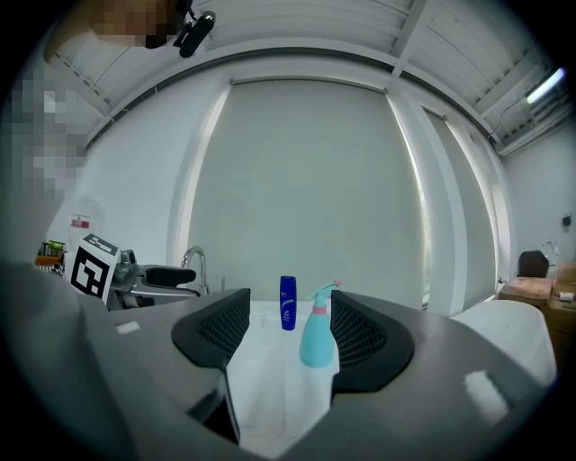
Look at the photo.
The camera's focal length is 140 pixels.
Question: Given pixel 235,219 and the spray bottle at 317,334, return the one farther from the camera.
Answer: Pixel 235,219

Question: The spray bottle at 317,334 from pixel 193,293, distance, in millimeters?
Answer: 249 millimeters

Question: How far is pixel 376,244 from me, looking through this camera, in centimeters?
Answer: 66.6 centimeters

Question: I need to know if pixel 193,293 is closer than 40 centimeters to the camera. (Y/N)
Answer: Y

